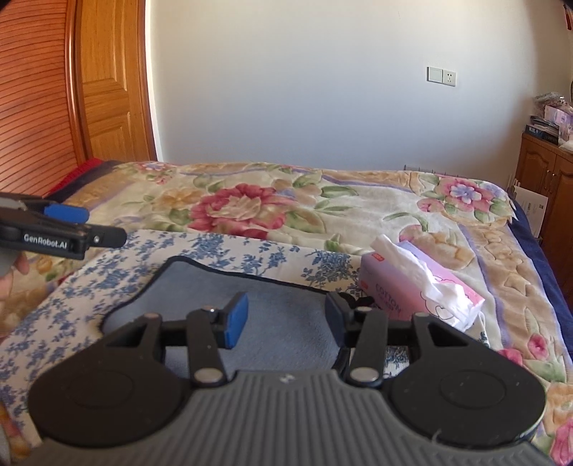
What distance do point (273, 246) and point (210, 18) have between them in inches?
66.11

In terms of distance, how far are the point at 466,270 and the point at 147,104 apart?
2.11 metres

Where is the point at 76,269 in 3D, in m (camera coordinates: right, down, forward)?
(-0.461, 0.075, 0.440)

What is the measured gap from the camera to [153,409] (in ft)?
0.13

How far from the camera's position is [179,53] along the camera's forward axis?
1409 mm

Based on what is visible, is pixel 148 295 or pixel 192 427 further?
pixel 148 295

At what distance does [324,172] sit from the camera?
31.91 inches

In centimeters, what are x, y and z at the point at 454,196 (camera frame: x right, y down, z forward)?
(48.5, -10.9, 65.5)

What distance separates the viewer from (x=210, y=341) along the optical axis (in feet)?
0.23

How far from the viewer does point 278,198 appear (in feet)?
2.28

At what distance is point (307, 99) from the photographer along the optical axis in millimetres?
1405

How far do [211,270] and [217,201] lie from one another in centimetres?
34.2

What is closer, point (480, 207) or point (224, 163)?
point (480, 207)

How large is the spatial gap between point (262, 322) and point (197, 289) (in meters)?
0.12

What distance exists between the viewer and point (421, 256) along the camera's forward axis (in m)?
0.33

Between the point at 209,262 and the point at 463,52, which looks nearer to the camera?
the point at 209,262

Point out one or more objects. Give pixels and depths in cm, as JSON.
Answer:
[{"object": "wooden door", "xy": [107, 90], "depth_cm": 123.8}]

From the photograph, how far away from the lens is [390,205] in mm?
633
